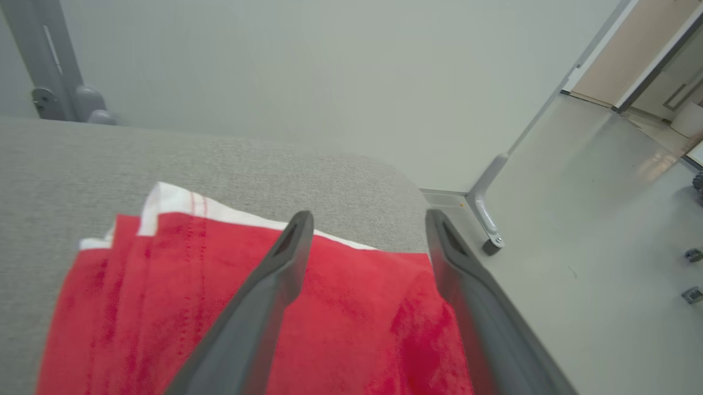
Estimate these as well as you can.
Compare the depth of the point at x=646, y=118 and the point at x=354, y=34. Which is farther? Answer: It would be the point at x=646, y=118.
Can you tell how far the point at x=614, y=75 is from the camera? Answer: I'd estimate 282.0cm.
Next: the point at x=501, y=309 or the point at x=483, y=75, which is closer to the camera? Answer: It's the point at x=501, y=309.
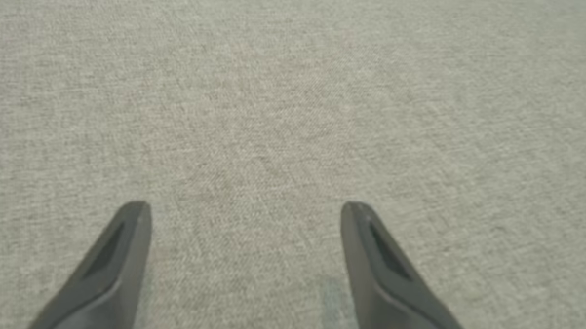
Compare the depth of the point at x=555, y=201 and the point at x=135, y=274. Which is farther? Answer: It would be the point at x=555, y=201.
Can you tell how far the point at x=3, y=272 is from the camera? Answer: I'd estimate 9.7cm.
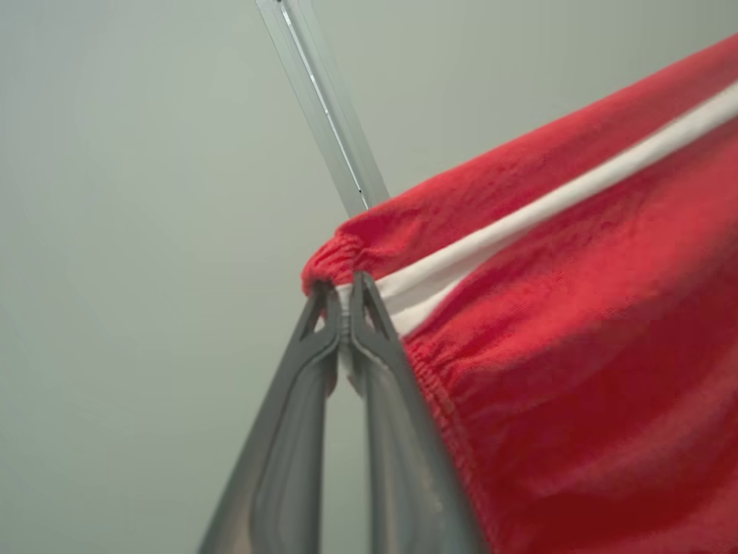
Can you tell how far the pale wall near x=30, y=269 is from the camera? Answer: I'd estimate 40.2cm.
